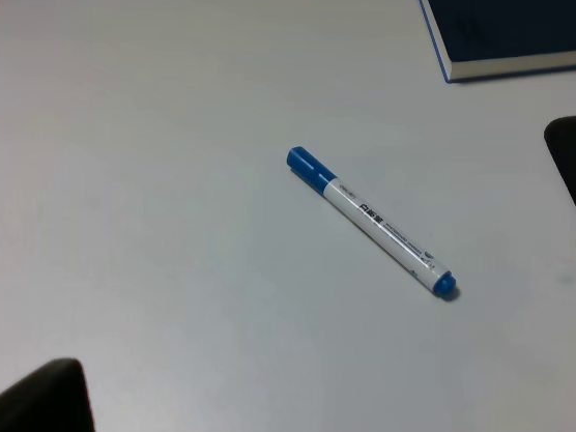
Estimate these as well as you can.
**Which way, left or right, should a helper shove the notebook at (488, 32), as seen by the camera, so the gap between it and the gripper grows?**
right

**In a left-right flipped copy of this image, is the gripper to the right or left of the notebook?**
right

